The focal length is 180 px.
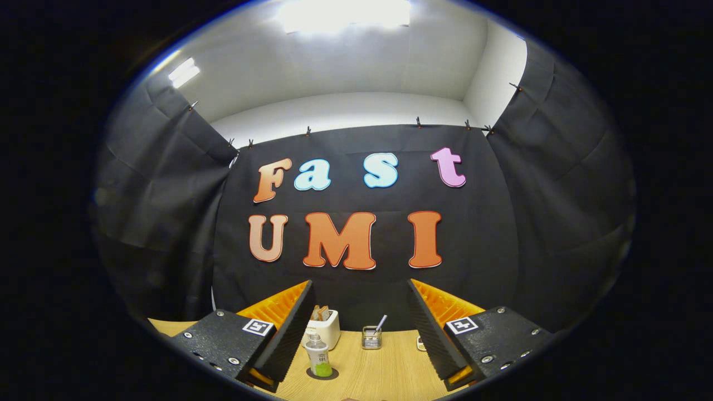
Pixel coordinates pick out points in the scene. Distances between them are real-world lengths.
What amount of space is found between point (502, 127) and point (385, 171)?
0.855 m

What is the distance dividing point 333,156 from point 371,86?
1397mm

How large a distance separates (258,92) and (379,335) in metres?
2.690

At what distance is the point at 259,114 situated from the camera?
5.462 ft

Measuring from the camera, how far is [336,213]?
0.837 meters

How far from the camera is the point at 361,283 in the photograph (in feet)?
2.341

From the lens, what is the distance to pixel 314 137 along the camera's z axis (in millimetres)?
1048

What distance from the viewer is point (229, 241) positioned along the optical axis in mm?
885

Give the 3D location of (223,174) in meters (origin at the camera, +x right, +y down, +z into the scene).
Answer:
(-1.023, -0.291, 1.063)

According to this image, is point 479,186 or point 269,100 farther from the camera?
point 269,100

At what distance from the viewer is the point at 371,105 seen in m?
1.552

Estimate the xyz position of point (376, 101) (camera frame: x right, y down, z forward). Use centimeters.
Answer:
(17.1, -126.8, 158.0)

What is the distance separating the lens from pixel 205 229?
2.787 feet

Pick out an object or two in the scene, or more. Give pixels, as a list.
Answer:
- dark round coaster (334,373)
- counter (384,371)

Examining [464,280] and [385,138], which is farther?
[385,138]

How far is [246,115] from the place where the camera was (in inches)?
67.31

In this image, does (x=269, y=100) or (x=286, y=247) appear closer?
(x=286, y=247)

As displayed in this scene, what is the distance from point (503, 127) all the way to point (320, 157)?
1162 mm
